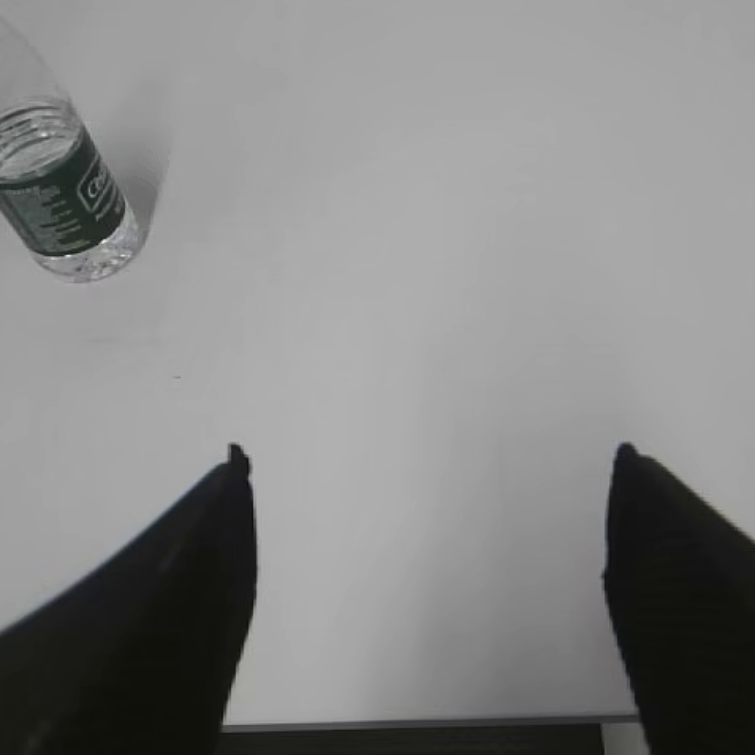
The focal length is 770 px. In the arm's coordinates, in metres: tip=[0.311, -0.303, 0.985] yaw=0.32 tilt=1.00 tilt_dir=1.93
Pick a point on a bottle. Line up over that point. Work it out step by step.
Bottle: pixel (38, 163)
Spot straight below the gripper: (452, 717)
Offset right in the picture: about -0.198 m
Offset up in the picture: about 0.246 m
Picture right, in the arm's axes = (cos(yaw), sin(yaw)) = (cos(0.32), sin(0.32)) = (0.949, 0.315)
Picture up, in the arm's axes = (-sin(yaw), cos(yaw)) = (-0.315, 0.949)
Move = offset right * picture right + offset up * picture up = -0.198 * (0.949, 0.315) + 0.246 * (-0.315, 0.949) = (-0.265, 0.171) m
New position = tip + move = (0.311, -0.303) + (-0.265, 0.171) = (0.046, -0.132) m
Length of the move = sqrt((-0.265)^2 + 0.171^2) = 0.315 m
Already lined up (within 0.02 m)? 0.315 >= 0.02, so no
